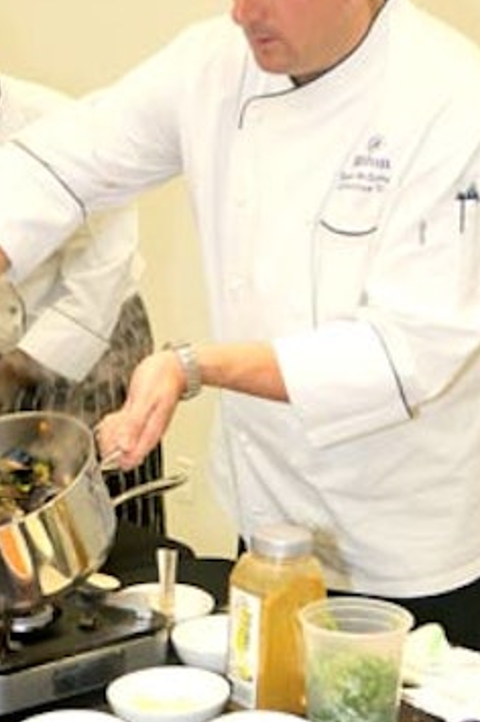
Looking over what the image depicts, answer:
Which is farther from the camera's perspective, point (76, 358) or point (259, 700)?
point (76, 358)

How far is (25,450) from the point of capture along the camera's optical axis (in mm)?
1506

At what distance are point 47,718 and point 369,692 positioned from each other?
11.2 inches

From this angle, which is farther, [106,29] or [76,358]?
[106,29]

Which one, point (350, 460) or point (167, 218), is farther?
point (167, 218)

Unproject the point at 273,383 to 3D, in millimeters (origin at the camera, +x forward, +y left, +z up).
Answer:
(1462, -34, -23)

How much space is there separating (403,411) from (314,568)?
263 mm

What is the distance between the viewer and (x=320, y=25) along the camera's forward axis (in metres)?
1.51

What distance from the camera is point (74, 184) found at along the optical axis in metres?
1.77

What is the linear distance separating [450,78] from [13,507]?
25.3 inches

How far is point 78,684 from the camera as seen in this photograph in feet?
4.40

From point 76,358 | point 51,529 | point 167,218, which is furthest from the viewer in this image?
point 167,218

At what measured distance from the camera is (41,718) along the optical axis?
4.15ft

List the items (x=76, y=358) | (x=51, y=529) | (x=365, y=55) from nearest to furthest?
(x=51, y=529), (x=365, y=55), (x=76, y=358)

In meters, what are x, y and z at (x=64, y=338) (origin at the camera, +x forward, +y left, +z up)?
(2.09, 0.26, 0.03)

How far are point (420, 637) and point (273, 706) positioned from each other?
20 centimetres

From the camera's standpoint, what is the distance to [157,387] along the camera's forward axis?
1.39 meters

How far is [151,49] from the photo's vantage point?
124 inches

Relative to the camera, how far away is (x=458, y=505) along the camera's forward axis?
1.68m

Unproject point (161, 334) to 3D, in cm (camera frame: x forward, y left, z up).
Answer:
(329, 18, 6)

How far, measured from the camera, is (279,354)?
4.78ft

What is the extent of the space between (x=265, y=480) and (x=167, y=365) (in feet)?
1.15

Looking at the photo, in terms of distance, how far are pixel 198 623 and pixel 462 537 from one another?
0.39m
